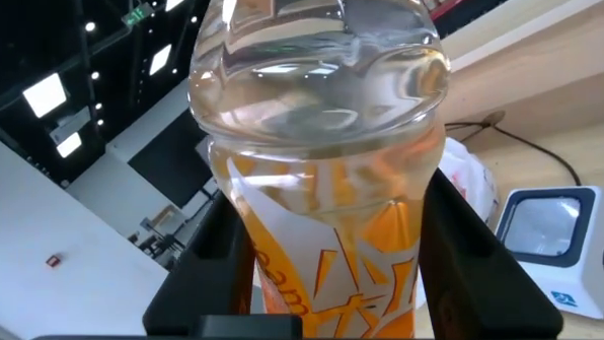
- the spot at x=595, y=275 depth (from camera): 11.7 in
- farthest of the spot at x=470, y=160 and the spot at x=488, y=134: The spot at x=488, y=134
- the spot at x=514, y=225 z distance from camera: 14.7 in
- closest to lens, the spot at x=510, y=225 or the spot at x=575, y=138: The spot at x=510, y=225
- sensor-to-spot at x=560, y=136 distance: 19.8 in
